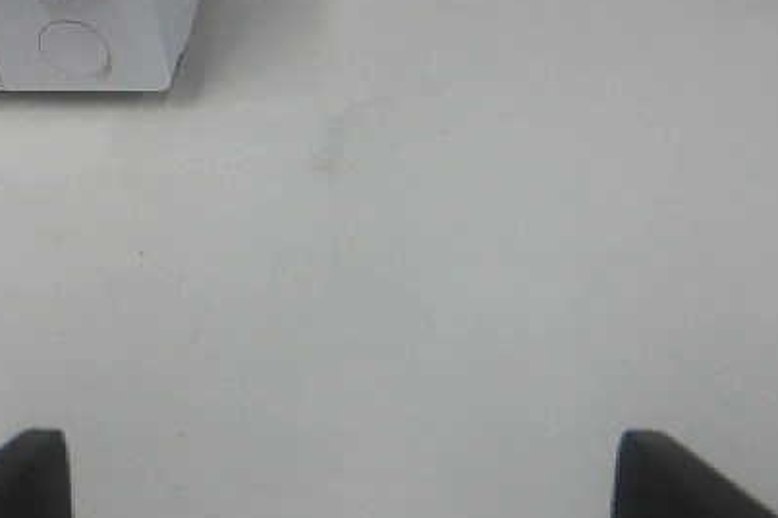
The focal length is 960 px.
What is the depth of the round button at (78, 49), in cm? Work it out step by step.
Real span ~ 3.7 cm
Edge pixels: (39, 49), (109, 49)
Apparent span = 109 - 39 = 70 px
Distance = focal length * real span / apparent span = 960 * 3.7 / 70 = 50.7 cm
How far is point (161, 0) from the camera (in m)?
0.498
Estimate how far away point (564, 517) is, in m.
0.373
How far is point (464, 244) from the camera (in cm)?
46.7
